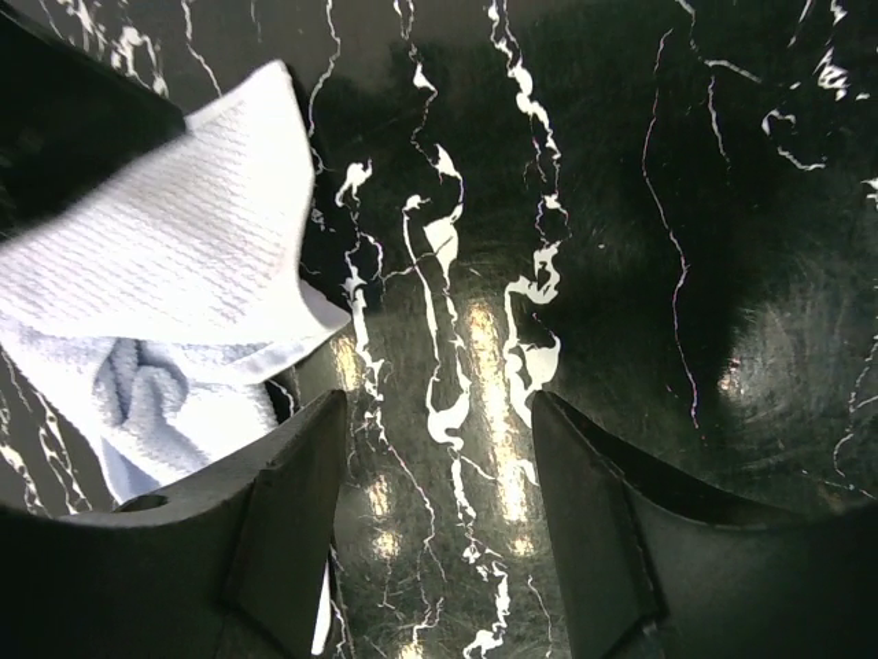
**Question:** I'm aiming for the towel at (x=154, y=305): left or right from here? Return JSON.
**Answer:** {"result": "left"}

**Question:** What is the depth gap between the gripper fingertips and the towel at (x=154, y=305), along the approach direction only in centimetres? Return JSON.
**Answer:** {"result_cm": 8.4}

